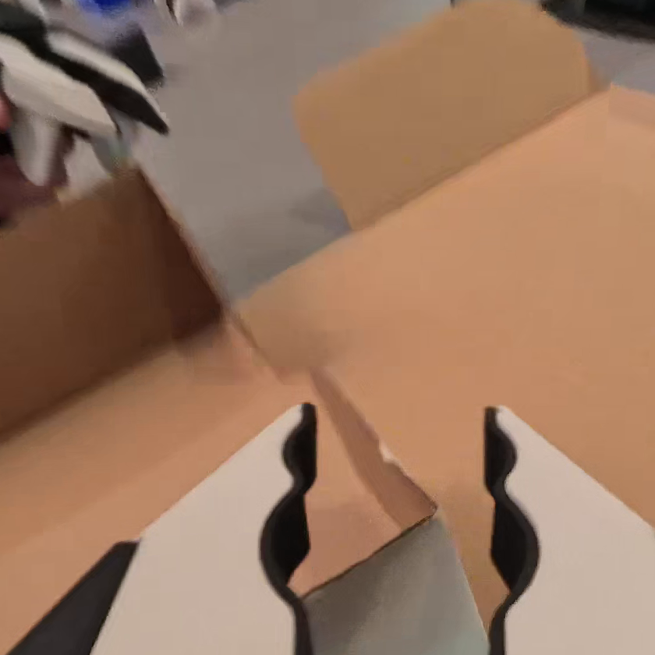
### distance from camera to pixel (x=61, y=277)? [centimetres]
41.0 cm

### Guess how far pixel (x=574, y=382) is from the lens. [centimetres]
29.0 cm

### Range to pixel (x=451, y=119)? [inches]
19.2 in

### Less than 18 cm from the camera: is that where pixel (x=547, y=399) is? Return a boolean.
False

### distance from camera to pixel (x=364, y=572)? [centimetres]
14.4 cm

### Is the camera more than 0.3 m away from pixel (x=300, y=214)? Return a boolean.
True

